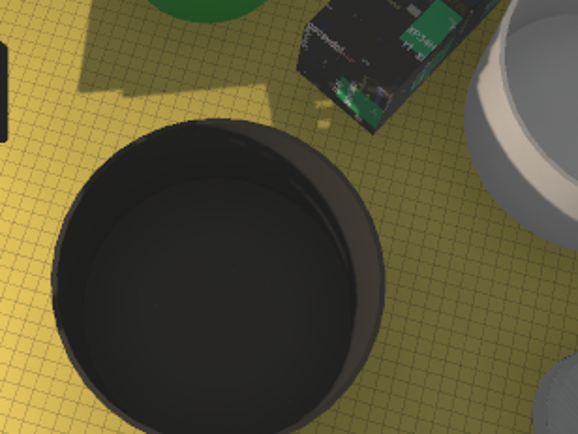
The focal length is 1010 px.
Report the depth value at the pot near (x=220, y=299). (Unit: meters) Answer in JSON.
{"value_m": 0.60}
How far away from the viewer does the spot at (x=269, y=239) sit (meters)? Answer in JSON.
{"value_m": 0.62}
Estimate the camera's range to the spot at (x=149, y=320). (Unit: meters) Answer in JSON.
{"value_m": 0.60}
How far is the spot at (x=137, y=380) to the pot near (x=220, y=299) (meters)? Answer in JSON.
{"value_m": 0.07}
